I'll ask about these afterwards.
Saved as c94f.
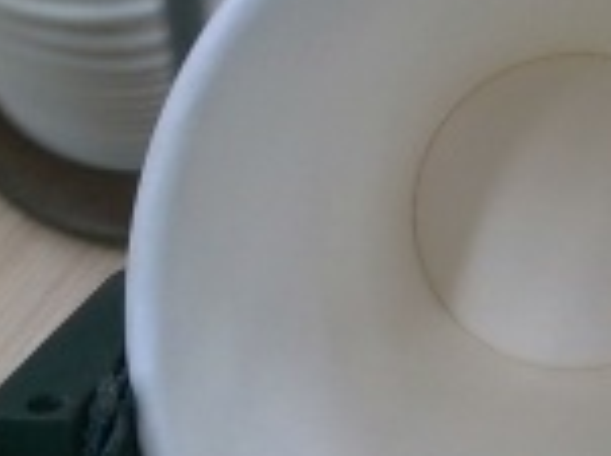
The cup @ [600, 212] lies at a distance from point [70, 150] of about 0.13 metres.
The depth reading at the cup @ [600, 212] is 0.12 metres.
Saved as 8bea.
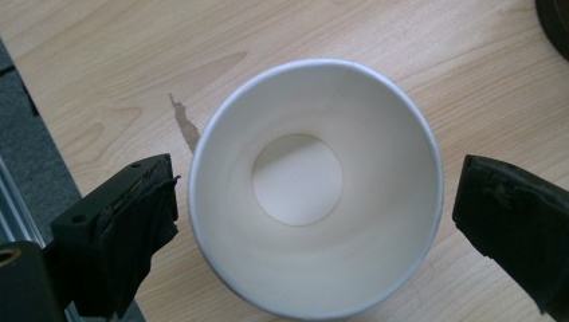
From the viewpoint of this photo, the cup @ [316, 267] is 0.11 metres away.
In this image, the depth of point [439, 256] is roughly 0.17 metres.
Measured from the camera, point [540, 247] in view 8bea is 0.06 metres away.
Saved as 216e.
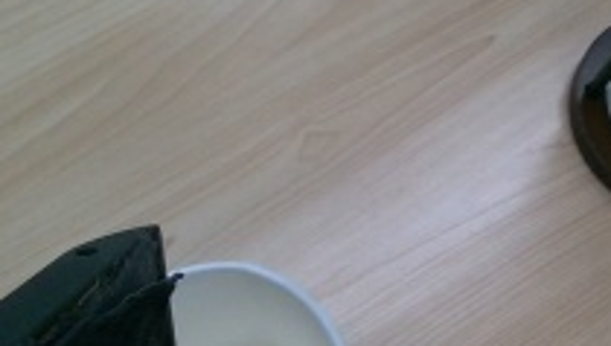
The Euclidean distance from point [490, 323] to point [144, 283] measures 0.19 metres.
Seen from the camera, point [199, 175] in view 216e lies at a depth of 0.28 metres.
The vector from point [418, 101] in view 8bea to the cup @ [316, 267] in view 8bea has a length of 0.12 metres.
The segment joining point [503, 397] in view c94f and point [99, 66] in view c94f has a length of 0.10 metres.
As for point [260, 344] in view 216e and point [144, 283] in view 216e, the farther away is point [260, 344] in view 216e.
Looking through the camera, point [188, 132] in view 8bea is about 0.17 metres away.
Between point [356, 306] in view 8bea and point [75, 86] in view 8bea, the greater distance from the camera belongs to point [75, 86] in view 8bea.
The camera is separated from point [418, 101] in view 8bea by 0.18 metres.
